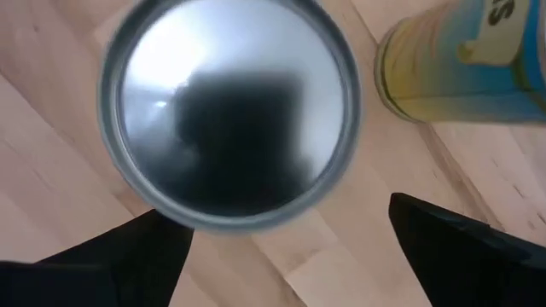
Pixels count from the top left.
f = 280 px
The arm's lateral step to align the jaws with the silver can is 2 cm to the left.
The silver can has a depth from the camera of 7 cm.
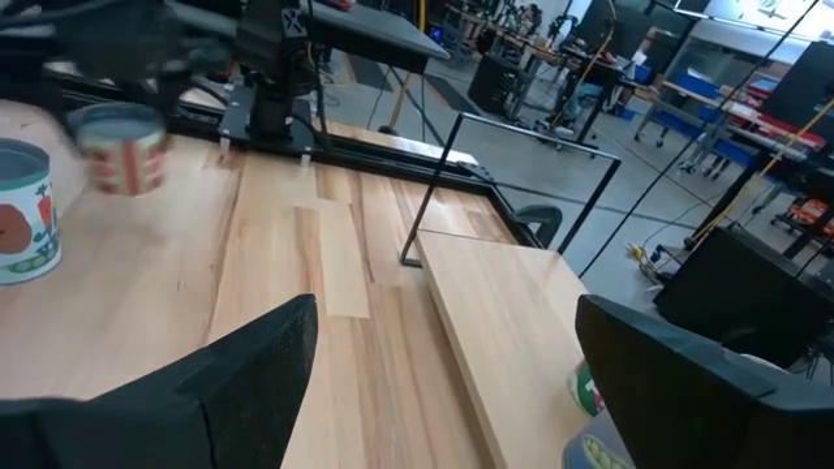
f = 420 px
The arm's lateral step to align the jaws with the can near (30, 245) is 29 cm to the left.
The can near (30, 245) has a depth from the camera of 31 cm.
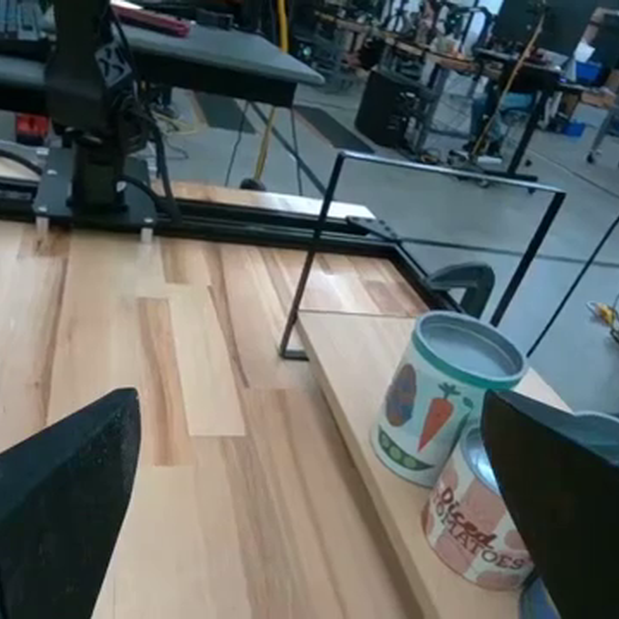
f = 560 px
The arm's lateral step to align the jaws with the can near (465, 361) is 10 cm to the right.
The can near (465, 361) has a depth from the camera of 31 cm.
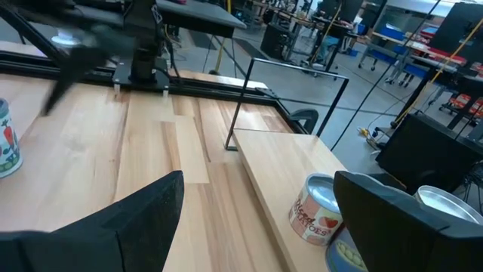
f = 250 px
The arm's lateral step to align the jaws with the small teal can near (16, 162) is 30 cm to the left.
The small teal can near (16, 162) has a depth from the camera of 32 cm.
